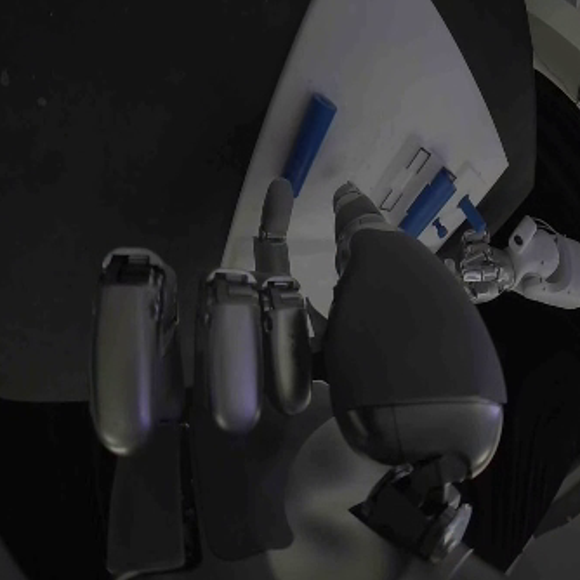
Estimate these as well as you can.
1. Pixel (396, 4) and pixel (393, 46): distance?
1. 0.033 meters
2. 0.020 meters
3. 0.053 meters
2
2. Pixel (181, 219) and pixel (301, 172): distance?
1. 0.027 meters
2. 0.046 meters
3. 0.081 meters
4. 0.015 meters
3
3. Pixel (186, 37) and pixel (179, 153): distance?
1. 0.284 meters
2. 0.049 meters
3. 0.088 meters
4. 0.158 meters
2
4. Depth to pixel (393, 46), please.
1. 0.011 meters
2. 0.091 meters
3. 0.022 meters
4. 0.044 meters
2
